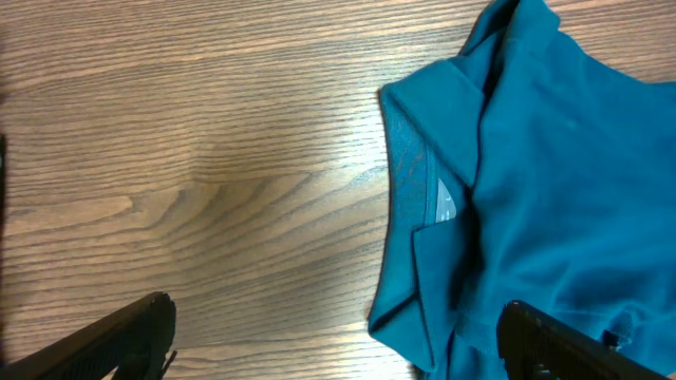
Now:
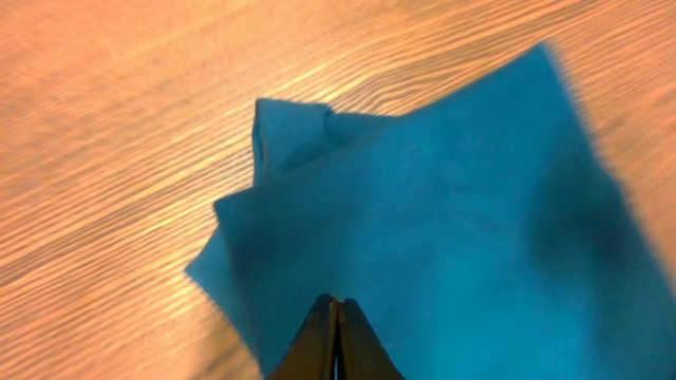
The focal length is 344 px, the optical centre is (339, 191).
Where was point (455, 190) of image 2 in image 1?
out of view
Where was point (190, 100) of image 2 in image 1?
out of view
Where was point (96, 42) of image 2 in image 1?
out of view
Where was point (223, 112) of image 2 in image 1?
out of view
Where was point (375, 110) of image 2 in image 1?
out of view
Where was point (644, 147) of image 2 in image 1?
out of view
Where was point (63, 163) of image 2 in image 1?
out of view
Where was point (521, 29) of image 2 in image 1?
out of view
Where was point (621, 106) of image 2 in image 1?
out of view
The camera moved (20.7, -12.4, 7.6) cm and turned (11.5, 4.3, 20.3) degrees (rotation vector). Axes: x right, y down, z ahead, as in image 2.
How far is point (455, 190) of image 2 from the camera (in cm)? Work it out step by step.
Match in image 1: out of view, so can't triangulate
Estimated depth ≈ 21.0 cm
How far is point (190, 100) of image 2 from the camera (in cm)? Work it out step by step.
Match in image 1: out of view, so can't triangulate
Estimated depth ≈ 21.4 cm
